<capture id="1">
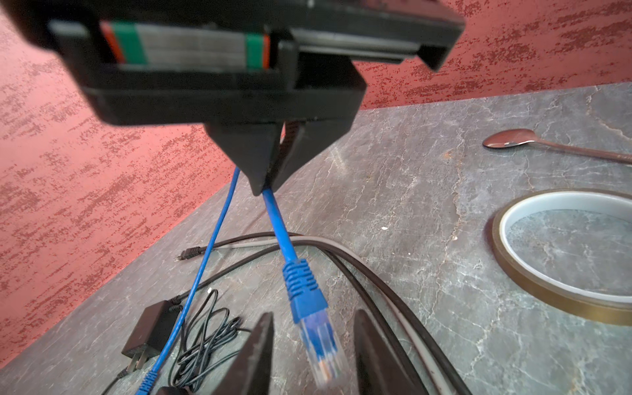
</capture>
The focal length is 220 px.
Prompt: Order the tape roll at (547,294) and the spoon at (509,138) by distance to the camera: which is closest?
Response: The tape roll

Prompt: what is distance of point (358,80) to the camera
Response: 6.7 cm

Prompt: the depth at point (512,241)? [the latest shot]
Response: 17.5 cm

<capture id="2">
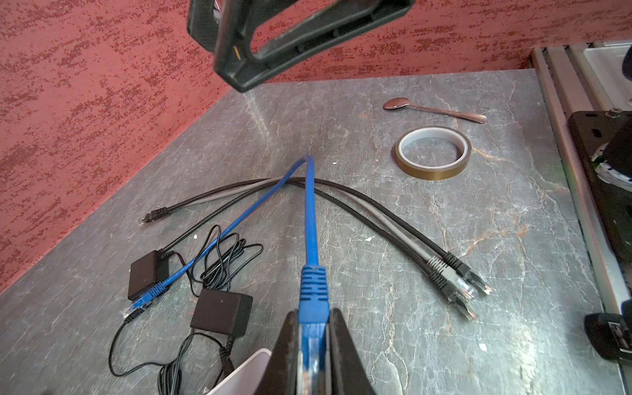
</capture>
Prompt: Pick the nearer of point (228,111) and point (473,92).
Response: Point (473,92)

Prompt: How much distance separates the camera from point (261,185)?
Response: 35.3 cm

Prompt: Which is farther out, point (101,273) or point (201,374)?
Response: Point (101,273)

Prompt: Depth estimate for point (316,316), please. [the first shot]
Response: 8.6 cm

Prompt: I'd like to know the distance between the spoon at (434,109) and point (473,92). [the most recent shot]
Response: 8.2 cm

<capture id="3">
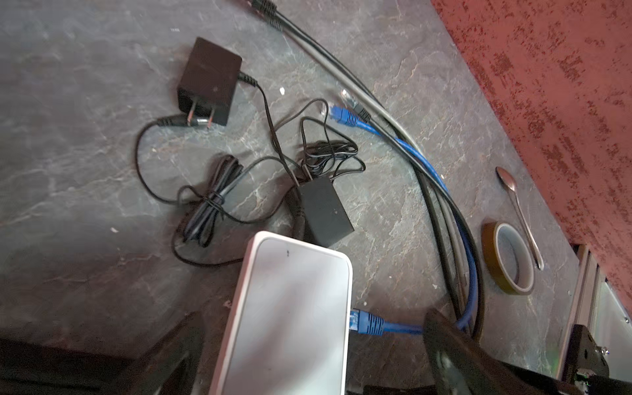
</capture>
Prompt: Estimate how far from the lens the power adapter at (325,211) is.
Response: 17.1 cm

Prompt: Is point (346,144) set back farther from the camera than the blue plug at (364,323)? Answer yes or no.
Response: Yes

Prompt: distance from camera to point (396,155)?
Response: 27.3 cm

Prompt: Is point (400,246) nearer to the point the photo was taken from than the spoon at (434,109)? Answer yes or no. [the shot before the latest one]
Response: Yes

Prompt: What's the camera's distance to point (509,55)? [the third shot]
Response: 45.6 cm

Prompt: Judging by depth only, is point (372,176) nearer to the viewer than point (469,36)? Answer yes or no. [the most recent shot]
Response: Yes

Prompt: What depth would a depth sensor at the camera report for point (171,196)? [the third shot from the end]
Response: 51.4 cm

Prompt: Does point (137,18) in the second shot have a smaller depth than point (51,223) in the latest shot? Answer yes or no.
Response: No

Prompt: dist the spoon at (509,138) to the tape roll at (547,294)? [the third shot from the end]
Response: 17.3 cm

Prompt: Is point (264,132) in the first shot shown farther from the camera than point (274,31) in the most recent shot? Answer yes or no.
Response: No

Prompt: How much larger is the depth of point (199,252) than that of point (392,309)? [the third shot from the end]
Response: 17.0 cm

